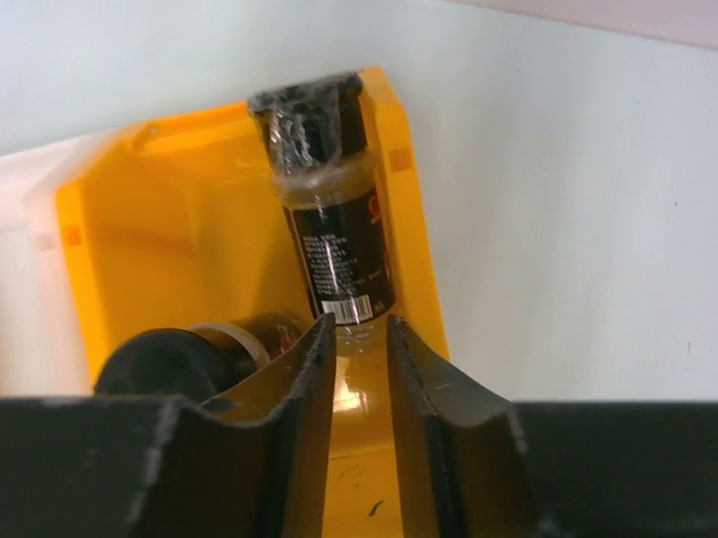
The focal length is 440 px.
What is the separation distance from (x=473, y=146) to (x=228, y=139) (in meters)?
0.114

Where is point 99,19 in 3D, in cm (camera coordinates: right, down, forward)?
(-13.9, -13.2, 22.7)

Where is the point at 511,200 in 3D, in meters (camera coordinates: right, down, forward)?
(0.070, -0.034, 0.209)

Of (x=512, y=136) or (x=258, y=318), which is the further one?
(x=512, y=136)

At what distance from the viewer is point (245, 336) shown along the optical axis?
150mm

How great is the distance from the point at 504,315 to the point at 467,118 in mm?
97

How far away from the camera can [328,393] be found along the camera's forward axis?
0.107m

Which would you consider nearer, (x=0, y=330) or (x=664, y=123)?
(x=664, y=123)

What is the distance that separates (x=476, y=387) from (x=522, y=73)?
17.9cm

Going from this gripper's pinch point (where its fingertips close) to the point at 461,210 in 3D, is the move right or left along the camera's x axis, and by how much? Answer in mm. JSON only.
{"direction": "right", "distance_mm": 48}

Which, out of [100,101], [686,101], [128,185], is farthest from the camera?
[100,101]

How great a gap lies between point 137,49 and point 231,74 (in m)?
0.053

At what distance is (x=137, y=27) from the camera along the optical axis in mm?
225

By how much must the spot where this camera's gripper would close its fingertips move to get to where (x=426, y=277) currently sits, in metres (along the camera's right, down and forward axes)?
(0.023, -0.015, 0.007)

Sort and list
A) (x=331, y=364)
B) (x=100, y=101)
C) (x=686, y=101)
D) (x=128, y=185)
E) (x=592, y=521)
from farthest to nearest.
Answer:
(x=100, y=101), (x=686, y=101), (x=128, y=185), (x=331, y=364), (x=592, y=521)

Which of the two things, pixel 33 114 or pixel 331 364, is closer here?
pixel 331 364

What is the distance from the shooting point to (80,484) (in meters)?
0.030

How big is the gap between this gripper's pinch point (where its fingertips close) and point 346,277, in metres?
0.017

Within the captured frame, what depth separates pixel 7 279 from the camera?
0.753 feet

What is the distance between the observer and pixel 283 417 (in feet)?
0.214

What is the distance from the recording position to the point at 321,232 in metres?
0.152

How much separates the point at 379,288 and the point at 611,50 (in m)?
0.164

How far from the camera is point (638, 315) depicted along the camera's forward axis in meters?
0.203

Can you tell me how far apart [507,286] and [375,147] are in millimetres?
98

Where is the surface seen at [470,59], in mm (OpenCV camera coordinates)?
(52, -103, 212)

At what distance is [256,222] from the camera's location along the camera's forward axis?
216 mm

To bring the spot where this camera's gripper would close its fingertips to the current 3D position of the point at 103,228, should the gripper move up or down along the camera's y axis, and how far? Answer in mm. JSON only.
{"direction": "up", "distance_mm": 33}
